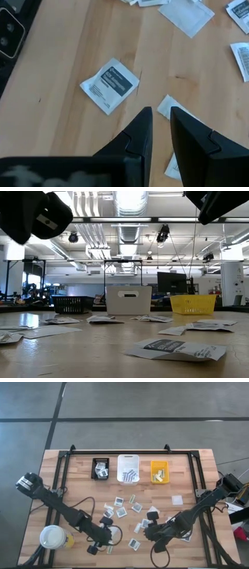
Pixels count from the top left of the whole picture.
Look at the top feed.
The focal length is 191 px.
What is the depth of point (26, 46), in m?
0.24
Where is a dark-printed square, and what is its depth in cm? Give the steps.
Position in the image: (110, 84)
Opposite edges: (93, 100), (126, 68)
Size in the image = √((126 − 93)² + (100 − 68)²) = 46 px
Real size ≈ 5.6 cm
Distance from the camera = focal length × real size ÷ size in the image = 191 × 5.6 ÷ 46 = 23.3 cm
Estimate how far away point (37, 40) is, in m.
0.24
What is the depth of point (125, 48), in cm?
25.1
